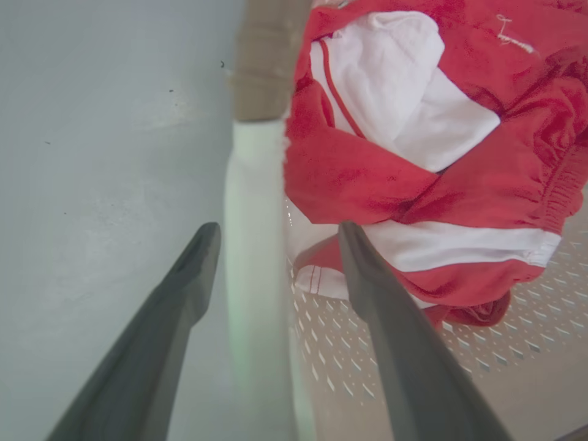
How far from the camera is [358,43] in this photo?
0.641 ft

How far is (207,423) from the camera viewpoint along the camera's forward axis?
287 mm

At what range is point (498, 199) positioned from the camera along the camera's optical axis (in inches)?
7.11

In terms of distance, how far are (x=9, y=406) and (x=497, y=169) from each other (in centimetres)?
41.4

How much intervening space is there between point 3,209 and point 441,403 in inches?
10.45

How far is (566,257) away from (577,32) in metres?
0.172

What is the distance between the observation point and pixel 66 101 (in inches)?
7.21

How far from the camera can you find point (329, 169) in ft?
0.647

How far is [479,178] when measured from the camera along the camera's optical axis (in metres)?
0.184

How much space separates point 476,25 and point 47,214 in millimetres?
314

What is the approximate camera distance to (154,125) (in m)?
0.196

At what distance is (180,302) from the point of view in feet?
0.248

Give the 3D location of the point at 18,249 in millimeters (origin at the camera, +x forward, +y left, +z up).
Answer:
(198, 191, -20)

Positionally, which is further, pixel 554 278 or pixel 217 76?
pixel 554 278

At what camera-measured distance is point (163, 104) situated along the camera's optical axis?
0.194m

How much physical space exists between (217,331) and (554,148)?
0.929 feet

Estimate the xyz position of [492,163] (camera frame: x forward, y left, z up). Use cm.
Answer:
(18.5, -12.3, 3.6)

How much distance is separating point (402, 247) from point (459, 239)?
0.034m

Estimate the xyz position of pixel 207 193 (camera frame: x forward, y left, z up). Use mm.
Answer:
(213, 62, 20)

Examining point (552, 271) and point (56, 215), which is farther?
point (552, 271)
